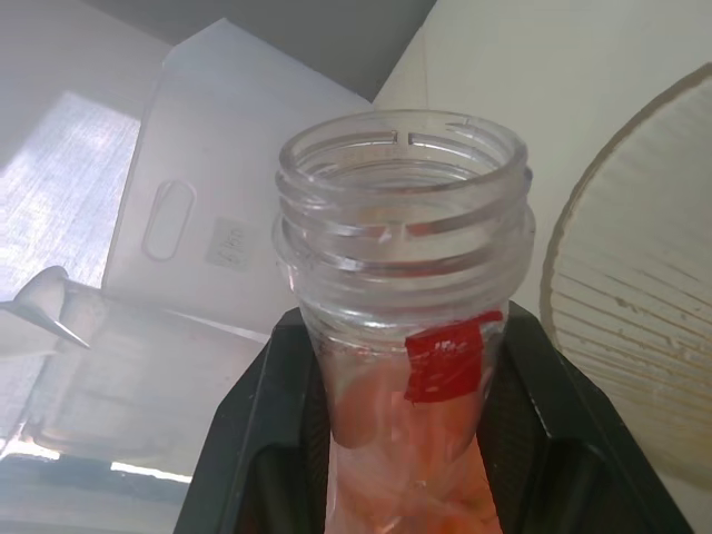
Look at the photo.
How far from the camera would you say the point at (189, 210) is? Around 362 mm.
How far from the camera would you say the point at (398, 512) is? Around 76 mm.
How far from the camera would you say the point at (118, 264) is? Around 382 mm.
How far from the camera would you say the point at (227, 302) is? Around 412 mm.
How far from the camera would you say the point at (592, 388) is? Around 63 mm.
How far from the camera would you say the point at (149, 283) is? Around 395 mm.
